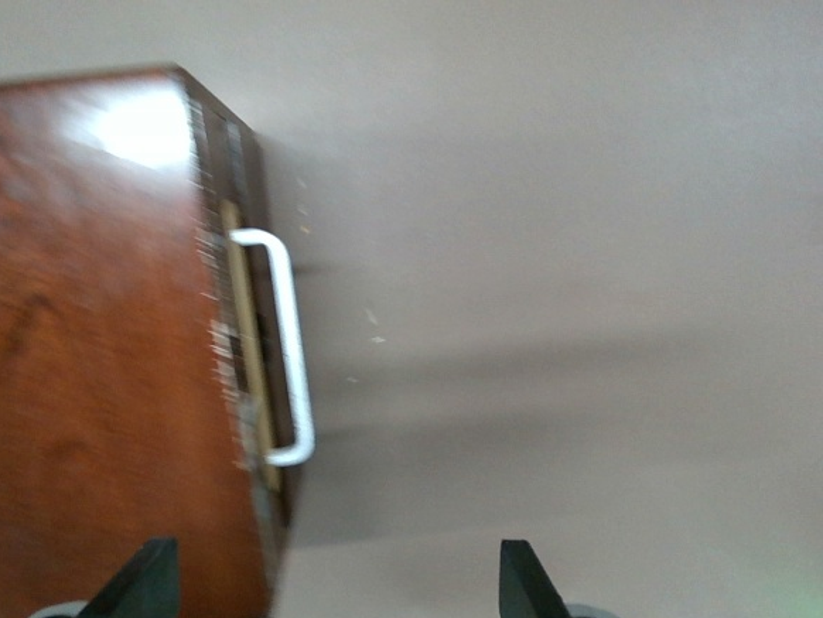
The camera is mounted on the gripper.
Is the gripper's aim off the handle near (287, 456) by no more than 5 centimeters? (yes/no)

no

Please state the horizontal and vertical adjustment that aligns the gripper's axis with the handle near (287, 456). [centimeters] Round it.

You'd move 5 centimeters to the left and 4 centimeters down.

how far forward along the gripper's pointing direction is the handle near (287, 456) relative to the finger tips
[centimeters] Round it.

Still 22 centimeters.

